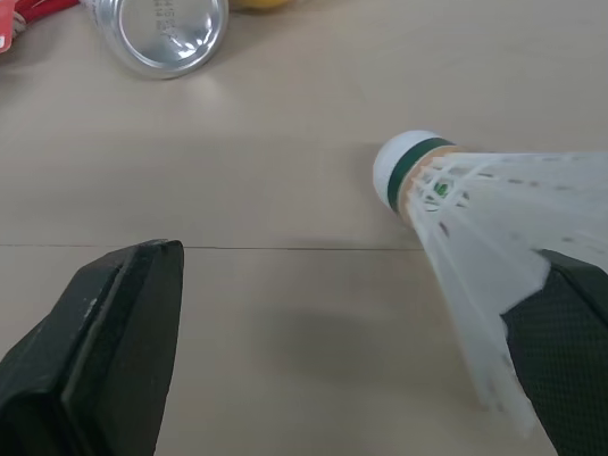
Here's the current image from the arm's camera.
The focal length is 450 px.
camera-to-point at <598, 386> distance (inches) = 3
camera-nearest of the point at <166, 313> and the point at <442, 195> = point at <166, 313>
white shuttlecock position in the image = <458, 193>
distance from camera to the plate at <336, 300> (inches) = Plate not found
